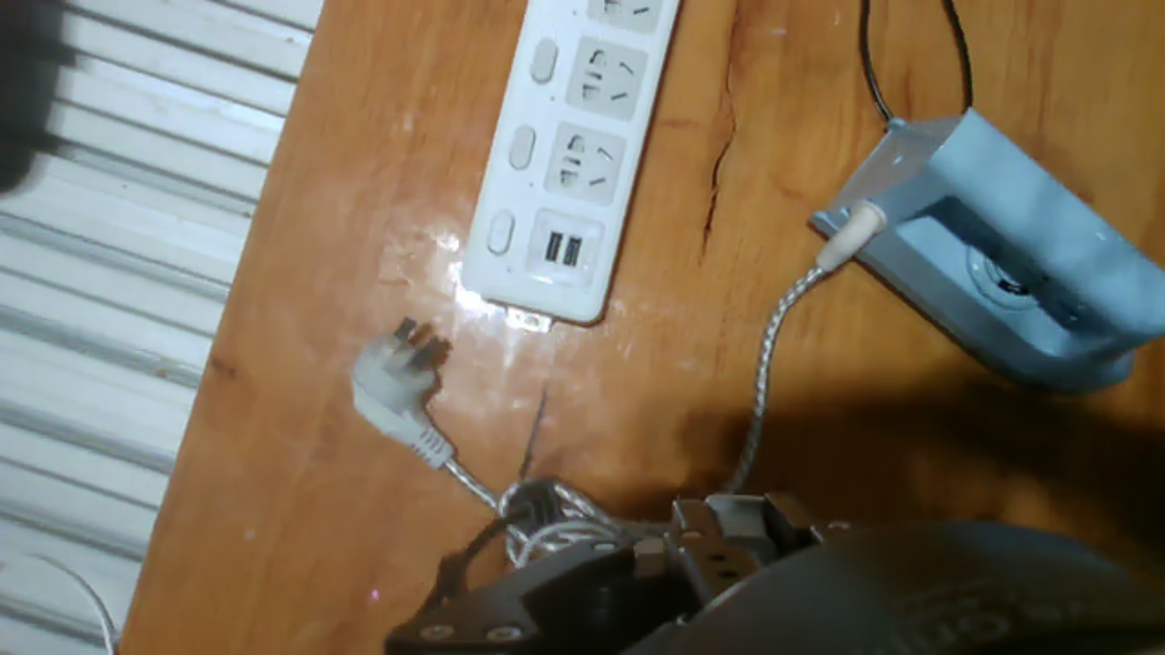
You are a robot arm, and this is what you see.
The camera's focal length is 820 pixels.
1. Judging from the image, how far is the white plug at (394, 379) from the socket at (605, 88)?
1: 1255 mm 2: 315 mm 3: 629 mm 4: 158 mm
4
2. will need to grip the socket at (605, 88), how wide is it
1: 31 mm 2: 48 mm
1
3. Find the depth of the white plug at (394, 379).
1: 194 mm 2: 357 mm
2
